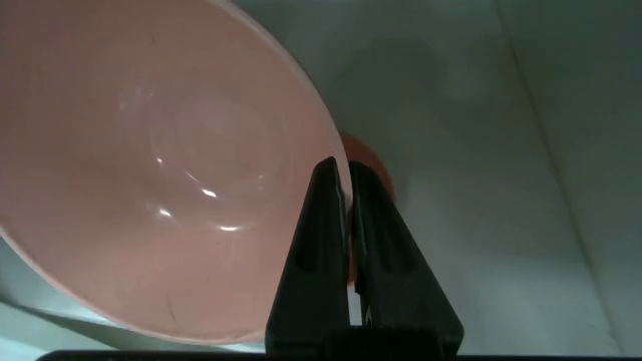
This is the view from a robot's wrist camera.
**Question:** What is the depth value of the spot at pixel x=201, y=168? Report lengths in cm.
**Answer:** 17.1 cm

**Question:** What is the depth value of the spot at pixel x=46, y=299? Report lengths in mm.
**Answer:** 247 mm

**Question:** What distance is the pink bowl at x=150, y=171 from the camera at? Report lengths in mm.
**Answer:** 171 mm

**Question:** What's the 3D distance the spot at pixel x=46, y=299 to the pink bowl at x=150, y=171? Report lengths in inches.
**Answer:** 6.7 in

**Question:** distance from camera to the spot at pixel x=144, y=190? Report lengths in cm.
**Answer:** 17.2 cm

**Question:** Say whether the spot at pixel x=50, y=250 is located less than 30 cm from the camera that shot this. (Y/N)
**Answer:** Y

